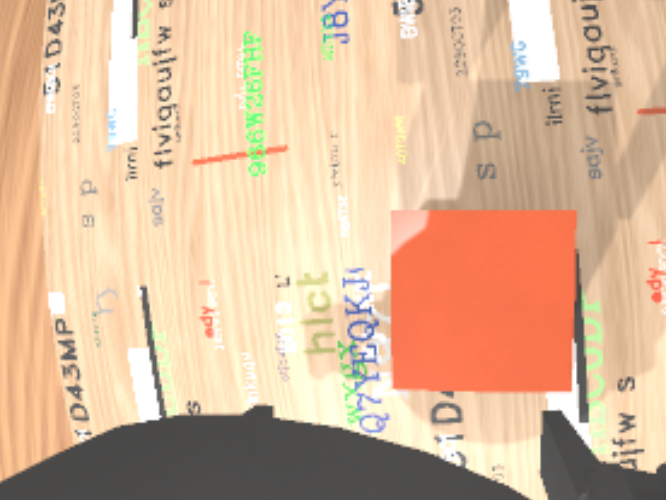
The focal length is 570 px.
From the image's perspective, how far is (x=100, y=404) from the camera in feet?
0.868

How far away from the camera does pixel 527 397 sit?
0.208m

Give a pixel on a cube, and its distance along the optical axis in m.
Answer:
[483, 300], 0.159 m

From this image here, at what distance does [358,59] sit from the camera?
221 millimetres

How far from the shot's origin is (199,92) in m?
0.242

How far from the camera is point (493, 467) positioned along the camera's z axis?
0.213 meters

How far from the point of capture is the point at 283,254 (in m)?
0.233

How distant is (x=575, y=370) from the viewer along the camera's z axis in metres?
0.202

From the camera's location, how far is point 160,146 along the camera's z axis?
248 millimetres
